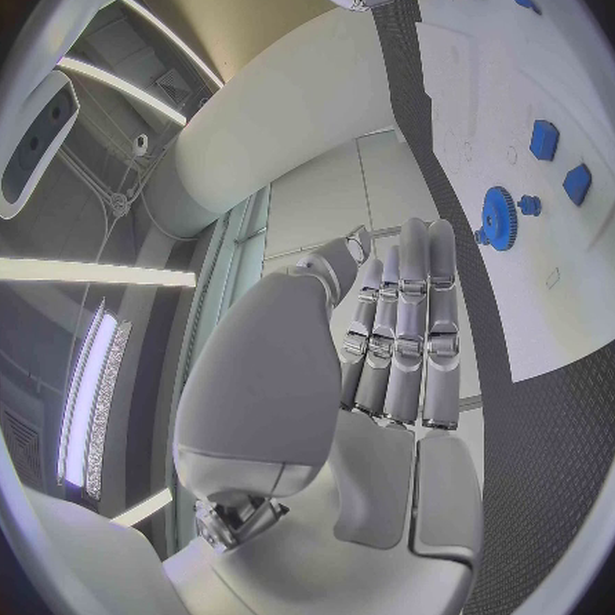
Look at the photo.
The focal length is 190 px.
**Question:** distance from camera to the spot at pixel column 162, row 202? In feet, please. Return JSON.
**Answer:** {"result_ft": 4}

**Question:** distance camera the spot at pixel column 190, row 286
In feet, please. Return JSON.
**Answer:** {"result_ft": 4}

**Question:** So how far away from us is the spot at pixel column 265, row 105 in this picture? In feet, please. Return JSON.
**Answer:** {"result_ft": 3}

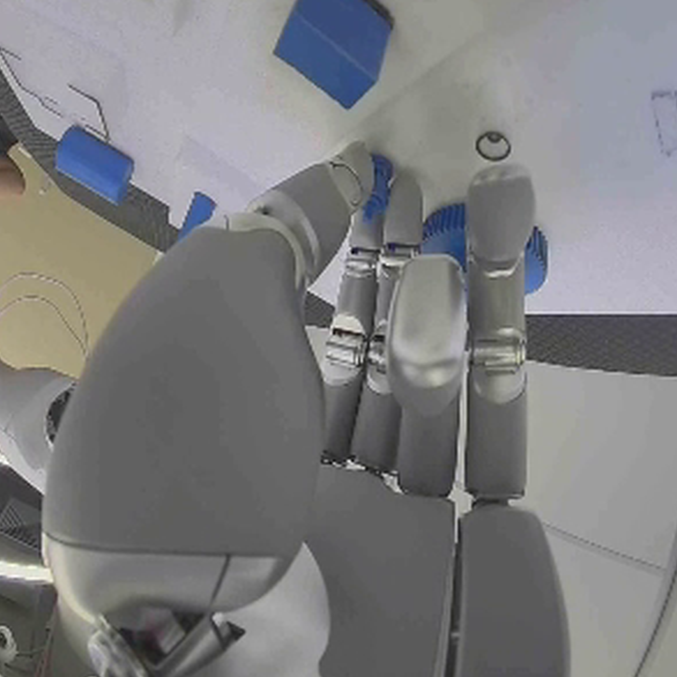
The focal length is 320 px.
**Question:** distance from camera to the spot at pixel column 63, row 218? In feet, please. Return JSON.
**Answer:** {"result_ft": 4}

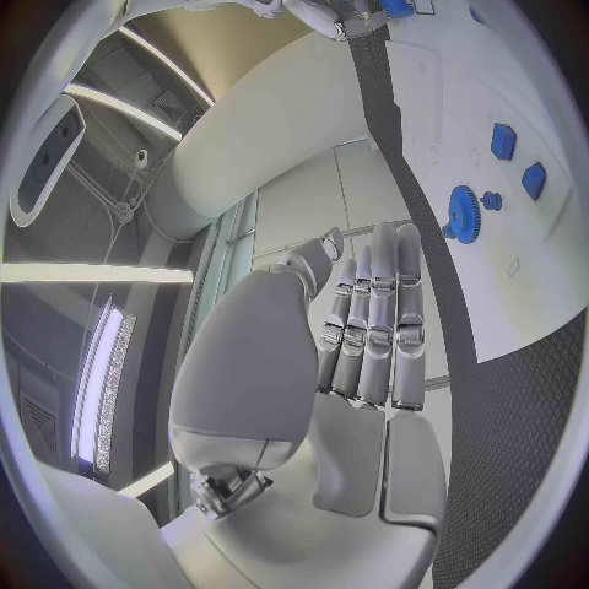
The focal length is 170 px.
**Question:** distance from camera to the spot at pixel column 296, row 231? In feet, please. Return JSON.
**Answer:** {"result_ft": 4}

